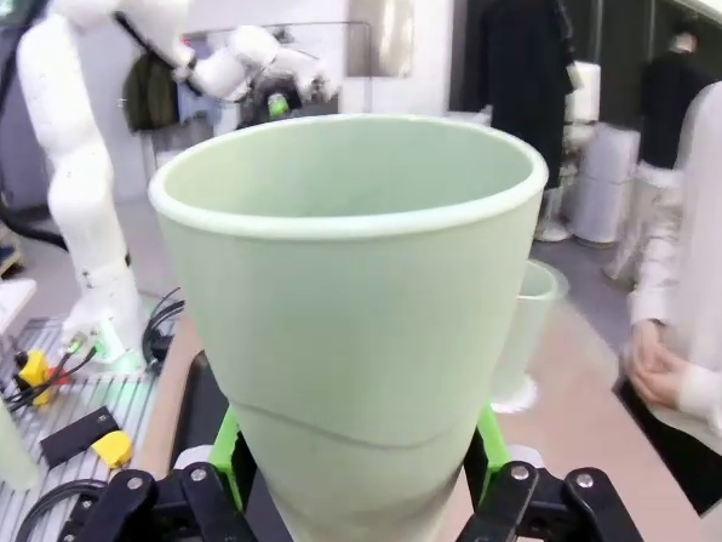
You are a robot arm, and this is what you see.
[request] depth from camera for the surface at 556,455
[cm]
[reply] 42.1 cm
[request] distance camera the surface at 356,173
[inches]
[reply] 4.8 in
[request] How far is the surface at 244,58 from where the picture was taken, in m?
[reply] 0.825 m
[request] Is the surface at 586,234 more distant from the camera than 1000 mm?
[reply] yes
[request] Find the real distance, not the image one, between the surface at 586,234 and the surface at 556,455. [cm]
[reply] 274.4 cm
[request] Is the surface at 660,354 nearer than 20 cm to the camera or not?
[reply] no
